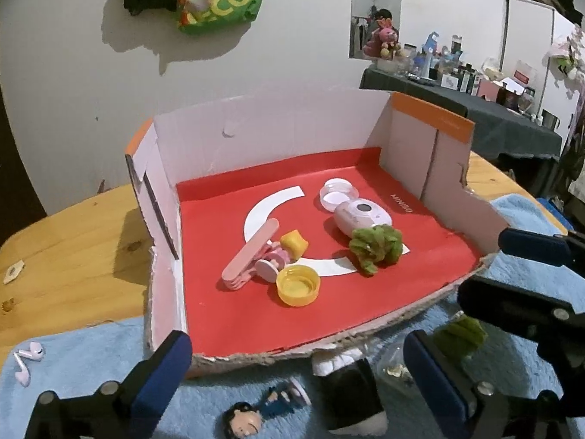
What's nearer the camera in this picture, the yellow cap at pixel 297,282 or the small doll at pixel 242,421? Looks like the small doll.
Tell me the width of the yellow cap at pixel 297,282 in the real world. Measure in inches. Close to 1.2 in.
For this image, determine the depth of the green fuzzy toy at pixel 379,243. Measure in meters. Estimated at 0.189 m.
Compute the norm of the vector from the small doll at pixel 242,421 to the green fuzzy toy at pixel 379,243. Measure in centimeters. ~15.0 cm
